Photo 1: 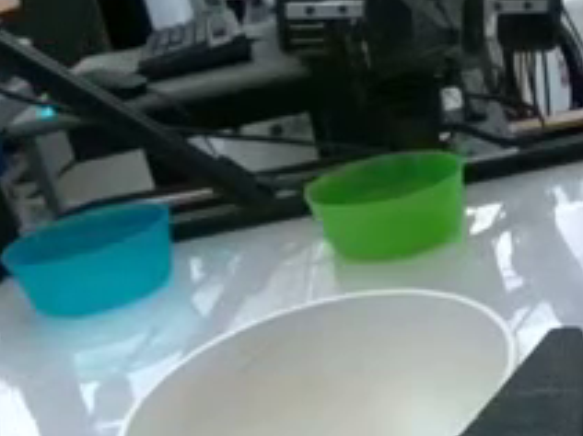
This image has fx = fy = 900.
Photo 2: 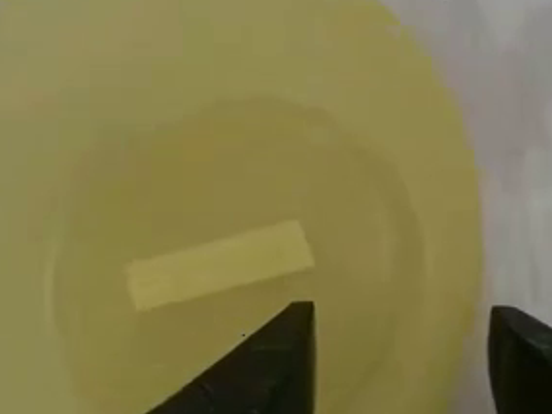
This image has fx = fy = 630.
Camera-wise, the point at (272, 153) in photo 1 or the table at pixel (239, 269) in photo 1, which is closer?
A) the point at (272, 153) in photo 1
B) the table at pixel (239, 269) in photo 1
B)
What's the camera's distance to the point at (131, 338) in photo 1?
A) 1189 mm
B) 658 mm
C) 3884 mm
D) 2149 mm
B)
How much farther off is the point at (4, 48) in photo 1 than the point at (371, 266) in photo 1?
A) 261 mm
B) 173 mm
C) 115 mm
C)
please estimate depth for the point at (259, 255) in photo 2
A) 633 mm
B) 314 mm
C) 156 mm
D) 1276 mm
C)
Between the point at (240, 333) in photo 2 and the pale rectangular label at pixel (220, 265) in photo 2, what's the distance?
17 mm
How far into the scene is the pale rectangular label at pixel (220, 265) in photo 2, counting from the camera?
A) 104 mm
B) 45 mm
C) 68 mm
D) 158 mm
D)
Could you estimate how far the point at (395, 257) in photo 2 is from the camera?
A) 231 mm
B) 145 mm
B)
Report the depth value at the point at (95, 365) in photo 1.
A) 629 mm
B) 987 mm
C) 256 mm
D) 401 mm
A)
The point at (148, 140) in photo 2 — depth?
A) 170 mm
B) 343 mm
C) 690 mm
A)
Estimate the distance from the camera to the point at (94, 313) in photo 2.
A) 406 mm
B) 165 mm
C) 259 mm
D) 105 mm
B)
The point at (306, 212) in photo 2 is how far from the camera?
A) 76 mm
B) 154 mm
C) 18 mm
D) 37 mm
B)
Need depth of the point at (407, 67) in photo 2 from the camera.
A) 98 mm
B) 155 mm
B)
